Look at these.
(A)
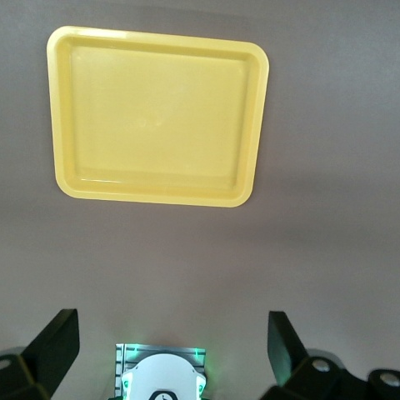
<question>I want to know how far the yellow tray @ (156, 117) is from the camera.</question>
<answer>around 0.54 m</answer>
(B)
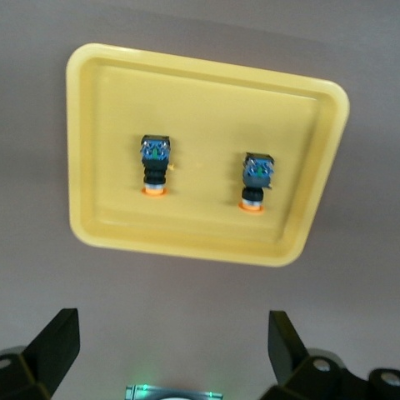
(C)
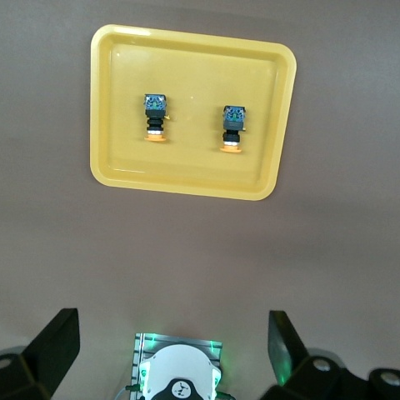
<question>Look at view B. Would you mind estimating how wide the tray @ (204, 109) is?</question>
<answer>around 0.33 m</answer>
